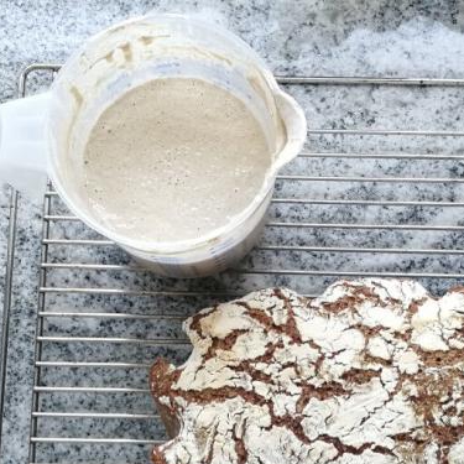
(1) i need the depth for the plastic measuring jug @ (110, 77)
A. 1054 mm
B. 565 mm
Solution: A. 1054 mm
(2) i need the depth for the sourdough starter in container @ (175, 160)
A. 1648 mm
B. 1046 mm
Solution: B. 1046 mm
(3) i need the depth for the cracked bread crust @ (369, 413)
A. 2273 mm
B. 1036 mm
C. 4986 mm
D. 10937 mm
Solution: B. 1036 mm
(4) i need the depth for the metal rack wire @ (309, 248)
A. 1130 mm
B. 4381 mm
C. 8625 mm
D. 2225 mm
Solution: A. 1130 mm
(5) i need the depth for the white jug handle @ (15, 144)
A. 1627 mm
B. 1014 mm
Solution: B. 1014 mm
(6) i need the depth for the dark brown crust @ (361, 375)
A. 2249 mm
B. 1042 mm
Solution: B. 1042 mm
